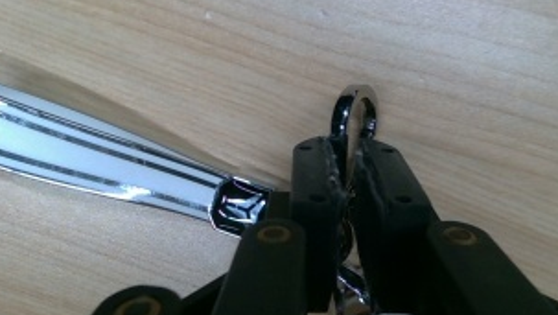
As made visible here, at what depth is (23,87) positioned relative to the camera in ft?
0.394

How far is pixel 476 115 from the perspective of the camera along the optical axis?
4.43 inches

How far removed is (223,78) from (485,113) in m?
0.076

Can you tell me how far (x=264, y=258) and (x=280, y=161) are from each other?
5.2 cm

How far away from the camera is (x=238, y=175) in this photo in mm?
117

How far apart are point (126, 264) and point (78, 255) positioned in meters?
0.014

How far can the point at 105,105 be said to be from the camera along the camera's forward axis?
11.9 cm

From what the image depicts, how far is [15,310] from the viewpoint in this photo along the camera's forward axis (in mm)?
126

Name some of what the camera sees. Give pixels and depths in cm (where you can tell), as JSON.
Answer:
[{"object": "chrome keychain", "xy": [93, 159], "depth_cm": 11.7}, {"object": "round metal key ring", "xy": [356, 116]}]

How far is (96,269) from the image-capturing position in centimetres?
12.3

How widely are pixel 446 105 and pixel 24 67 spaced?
0.400 feet

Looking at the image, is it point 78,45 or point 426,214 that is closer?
point 426,214

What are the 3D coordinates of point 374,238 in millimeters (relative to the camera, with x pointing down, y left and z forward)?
(16, -19, 78)

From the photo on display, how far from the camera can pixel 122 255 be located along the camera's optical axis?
0.401ft

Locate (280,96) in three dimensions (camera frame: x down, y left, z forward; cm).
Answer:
(-1.7, -0.1, 11.6)

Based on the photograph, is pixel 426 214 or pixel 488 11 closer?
pixel 426 214

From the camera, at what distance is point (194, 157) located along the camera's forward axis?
0.389ft
